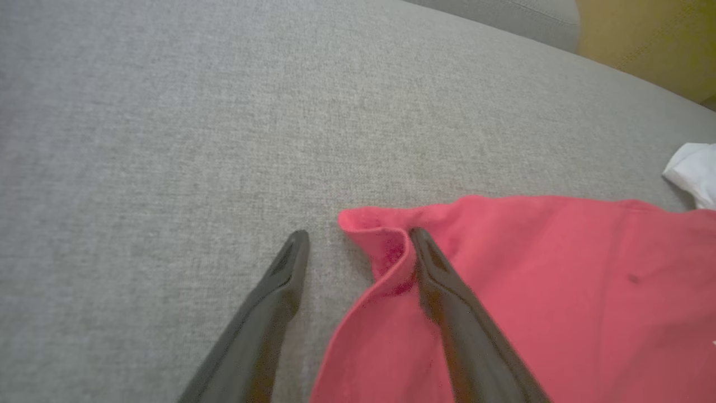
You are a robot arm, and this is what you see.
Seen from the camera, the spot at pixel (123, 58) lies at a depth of 11.8 centimeters.
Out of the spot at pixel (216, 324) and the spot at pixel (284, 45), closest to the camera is the spot at pixel (216, 324).
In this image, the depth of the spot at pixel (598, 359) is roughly 10.6 centimeters.
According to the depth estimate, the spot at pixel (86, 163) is 9.5 centimeters from the camera.
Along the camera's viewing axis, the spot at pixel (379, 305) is 9.6 centimeters out.
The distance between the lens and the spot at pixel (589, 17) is 47.4 centimeters.
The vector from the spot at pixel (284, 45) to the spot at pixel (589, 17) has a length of 63.0 centimeters.
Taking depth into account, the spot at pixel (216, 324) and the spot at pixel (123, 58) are 12.6 centimeters apart.
